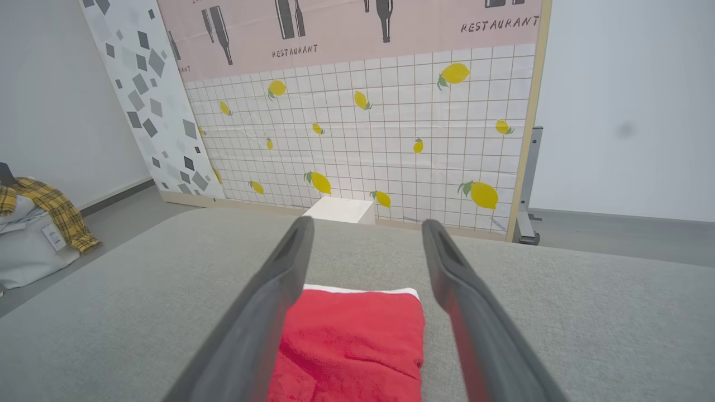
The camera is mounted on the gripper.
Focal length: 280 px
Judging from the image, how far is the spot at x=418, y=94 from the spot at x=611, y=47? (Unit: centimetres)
I'd say 48.3 centimetres.
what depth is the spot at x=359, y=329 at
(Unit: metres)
About 0.235 metres.
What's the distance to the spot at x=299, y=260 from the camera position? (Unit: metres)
That's 0.089 metres.
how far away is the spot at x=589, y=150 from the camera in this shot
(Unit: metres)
Roughly 0.788 metres.
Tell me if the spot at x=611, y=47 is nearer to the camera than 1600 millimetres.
Yes
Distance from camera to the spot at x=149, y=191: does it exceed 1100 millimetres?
Yes
